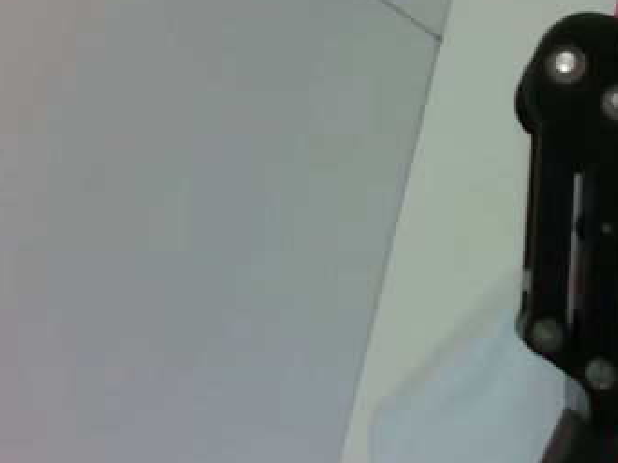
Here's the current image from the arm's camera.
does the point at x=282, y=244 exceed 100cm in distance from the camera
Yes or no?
No.
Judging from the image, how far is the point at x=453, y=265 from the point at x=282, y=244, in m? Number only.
0.106
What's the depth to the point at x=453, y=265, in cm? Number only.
55.3
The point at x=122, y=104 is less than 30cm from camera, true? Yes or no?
No.
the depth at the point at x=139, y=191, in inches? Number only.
22.4
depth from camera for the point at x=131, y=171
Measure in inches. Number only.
22.6
